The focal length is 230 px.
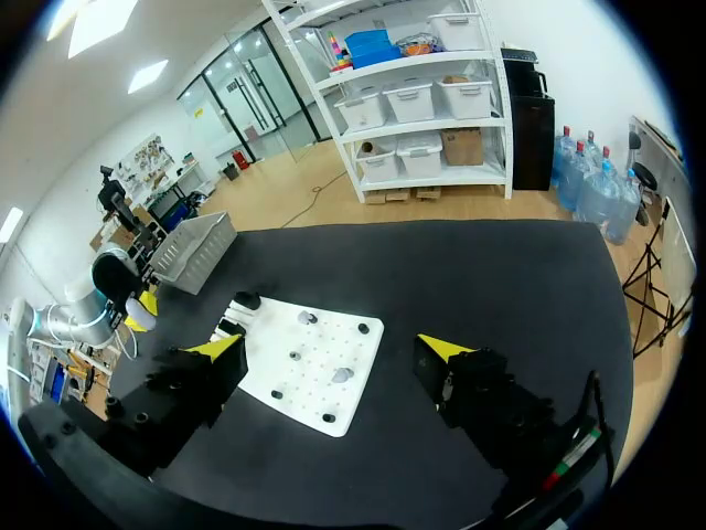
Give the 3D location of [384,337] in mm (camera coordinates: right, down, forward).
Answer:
(56, 99, 275)

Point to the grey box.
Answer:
[193,247]

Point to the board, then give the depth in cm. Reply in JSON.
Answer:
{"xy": [297, 374], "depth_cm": 27.6}

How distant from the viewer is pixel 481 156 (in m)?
1.292

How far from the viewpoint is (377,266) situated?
0.357m

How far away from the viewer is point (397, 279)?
326 millimetres

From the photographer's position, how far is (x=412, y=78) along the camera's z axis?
1250 mm

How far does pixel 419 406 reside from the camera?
0.202m

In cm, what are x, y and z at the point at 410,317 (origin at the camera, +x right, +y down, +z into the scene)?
(9.1, 7.5, 28.0)

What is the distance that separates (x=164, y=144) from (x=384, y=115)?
4.048 metres

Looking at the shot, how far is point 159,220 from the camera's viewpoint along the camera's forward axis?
109.34 inches

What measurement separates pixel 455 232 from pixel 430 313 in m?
0.148

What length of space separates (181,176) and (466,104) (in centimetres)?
416.7

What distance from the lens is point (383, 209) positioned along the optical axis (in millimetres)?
1694

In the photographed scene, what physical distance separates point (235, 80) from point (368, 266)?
416.5cm

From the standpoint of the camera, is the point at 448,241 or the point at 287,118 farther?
the point at 287,118

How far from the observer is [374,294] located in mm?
325

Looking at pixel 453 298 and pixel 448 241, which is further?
pixel 448 241

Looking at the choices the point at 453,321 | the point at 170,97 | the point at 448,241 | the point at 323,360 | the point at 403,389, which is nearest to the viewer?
the point at 403,389
